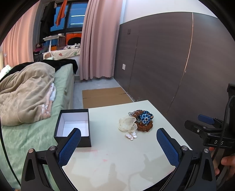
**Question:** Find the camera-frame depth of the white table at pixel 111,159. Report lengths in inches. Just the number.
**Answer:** 9

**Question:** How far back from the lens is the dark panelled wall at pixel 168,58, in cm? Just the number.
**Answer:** 64

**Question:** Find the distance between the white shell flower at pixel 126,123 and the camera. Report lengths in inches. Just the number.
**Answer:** 13

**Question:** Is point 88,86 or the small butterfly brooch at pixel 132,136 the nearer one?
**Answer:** small butterfly brooch at pixel 132,136

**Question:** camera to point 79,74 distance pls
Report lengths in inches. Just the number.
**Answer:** 62

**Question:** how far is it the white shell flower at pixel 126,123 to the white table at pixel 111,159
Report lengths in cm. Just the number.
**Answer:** 14

